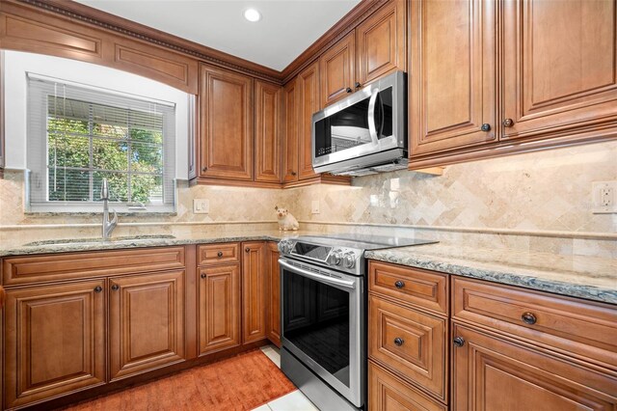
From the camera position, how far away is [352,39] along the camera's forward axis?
1.96 m

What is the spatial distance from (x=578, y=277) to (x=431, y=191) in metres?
0.99

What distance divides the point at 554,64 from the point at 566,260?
0.76m

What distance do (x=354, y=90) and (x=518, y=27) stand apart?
0.94 m

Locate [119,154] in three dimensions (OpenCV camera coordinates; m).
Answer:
(-1.56, -0.42, 2.37)

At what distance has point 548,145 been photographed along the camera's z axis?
112 cm

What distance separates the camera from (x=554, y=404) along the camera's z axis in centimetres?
85

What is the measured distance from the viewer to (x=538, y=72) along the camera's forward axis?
1112mm

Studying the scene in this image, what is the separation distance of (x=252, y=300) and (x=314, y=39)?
211cm

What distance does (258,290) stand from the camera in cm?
234

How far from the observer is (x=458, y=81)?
1358 millimetres

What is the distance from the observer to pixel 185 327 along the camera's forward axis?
2031 mm

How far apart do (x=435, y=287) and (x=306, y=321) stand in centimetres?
94

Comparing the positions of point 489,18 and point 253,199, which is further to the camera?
point 253,199

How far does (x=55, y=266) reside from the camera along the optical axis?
1.61 metres

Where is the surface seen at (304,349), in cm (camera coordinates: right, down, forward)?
(-3, 91, 182)

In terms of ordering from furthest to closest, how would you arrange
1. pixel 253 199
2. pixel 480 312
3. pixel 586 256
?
1. pixel 253 199
2. pixel 586 256
3. pixel 480 312

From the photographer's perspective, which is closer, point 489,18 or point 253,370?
point 489,18

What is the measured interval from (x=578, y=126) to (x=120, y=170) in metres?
2.84

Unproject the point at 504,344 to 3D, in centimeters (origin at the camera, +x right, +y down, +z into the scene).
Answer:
(65, 46, 95)

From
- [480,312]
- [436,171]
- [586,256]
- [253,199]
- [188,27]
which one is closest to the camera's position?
[480,312]

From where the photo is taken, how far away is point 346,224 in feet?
7.95

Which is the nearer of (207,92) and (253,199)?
(207,92)
